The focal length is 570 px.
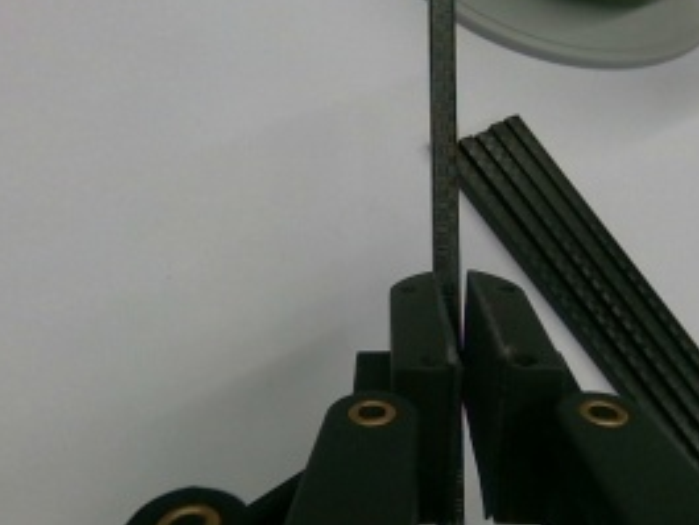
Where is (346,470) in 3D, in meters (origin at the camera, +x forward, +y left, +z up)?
(0.061, 0.000, -0.022)

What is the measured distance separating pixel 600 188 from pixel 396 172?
2.72 inches

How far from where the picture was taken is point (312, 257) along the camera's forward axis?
0.167 meters

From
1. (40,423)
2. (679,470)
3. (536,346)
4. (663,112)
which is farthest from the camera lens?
(663,112)

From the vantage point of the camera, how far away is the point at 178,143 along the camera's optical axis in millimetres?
183

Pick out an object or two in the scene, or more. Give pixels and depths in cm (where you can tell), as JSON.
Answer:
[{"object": "rod", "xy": [444, 125]}, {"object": "grey plate", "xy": [618, 32], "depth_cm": 21.7}]

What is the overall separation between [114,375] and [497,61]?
16.6 centimetres

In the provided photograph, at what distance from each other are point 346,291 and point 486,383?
0.084 metres

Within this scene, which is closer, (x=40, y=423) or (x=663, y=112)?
(x=40, y=423)

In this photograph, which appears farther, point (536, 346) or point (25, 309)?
point (25, 309)

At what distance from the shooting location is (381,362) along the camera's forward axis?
89 mm

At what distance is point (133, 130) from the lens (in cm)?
18.5

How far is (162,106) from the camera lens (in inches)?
7.46

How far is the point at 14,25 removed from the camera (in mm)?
202

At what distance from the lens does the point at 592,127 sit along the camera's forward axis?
0.199 m

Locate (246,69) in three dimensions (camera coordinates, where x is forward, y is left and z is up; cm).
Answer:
(20.0, 3.4, 6.5)

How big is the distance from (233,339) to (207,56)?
103mm

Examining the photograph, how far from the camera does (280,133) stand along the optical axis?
18.8 cm
